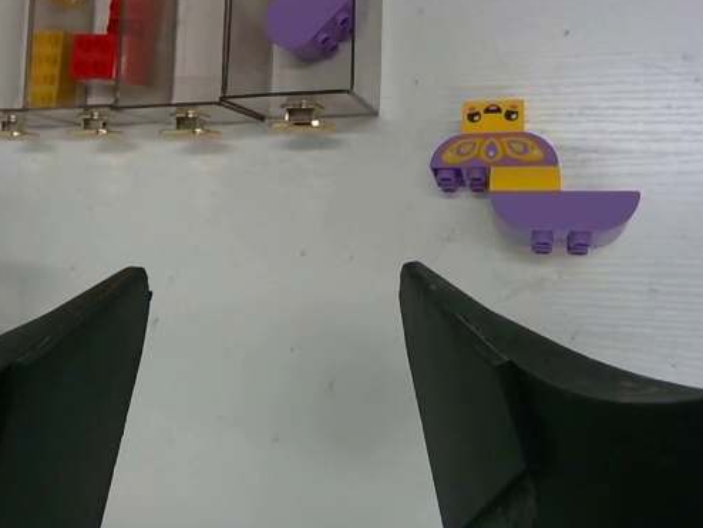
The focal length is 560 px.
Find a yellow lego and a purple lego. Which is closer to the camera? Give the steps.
Yellow lego: at (504, 114), depth ~ 29.6 cm
Purple lego: at (310, 13), depth ~ 34.0 cm
Depths: 29.6 < 34.0
Closer: yellow lego
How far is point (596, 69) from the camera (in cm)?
30.9
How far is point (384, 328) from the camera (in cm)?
34.8
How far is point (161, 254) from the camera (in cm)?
41.3
